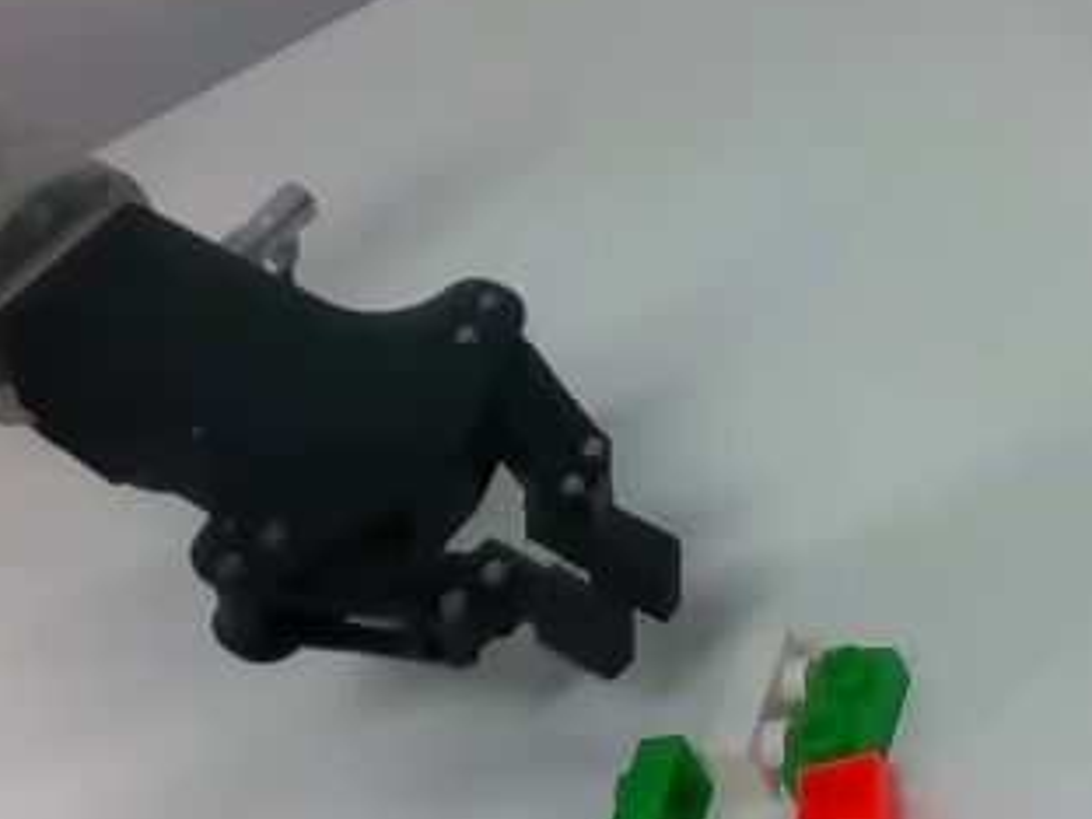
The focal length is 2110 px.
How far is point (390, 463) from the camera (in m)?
0.399
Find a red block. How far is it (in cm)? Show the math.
Location: (848, 810)
Edge pixels: (799, 808), (897, 808)
Size in pixels = 897 - 799 = 98 px
Actual size ~ 1.8 cm
Depth = focal length * actual size / size in pixels = 2110 * 1.8 / 98 = 38.8 cm
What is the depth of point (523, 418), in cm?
42.8
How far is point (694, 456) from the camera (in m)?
0.496
